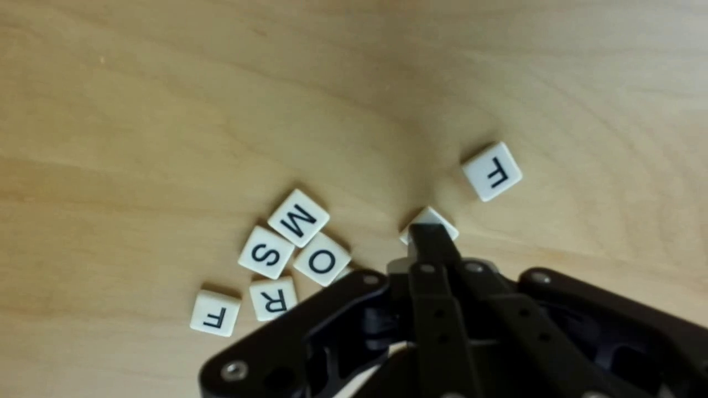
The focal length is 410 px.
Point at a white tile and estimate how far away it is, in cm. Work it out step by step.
Position in the image: (298, 219)
Edge pixels: (284, 236), (314, 201)
Size in pixels = sqrt((314 - 284)^2 + (236 - 201)^2) = 46 px
True size: about 1.9 cm
Depth = focal length * true size / size in pixels = 410 * 1.9 / 46 = 16.9 cm
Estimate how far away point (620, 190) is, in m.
0.17
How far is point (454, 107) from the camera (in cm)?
15.5
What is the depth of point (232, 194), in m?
0.16
